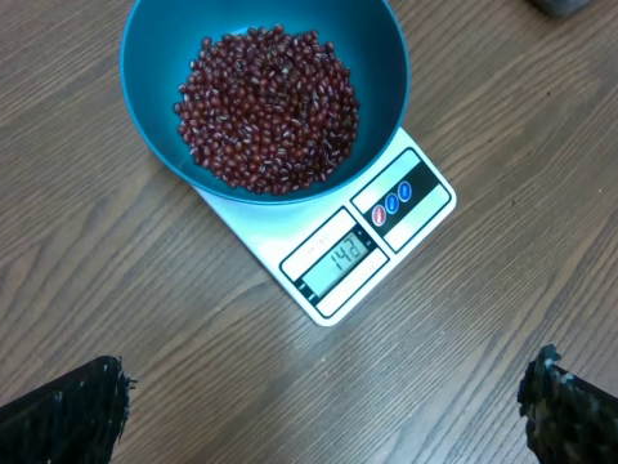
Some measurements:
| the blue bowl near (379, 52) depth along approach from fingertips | 0.23 metres. |
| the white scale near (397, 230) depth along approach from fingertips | 0.22 metres. |
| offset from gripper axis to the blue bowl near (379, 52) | Right 0.03 metres, up 0.06 metres. |
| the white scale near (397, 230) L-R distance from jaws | Right 0.05 metres. |
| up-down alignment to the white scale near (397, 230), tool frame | Down 0.07 metres. |
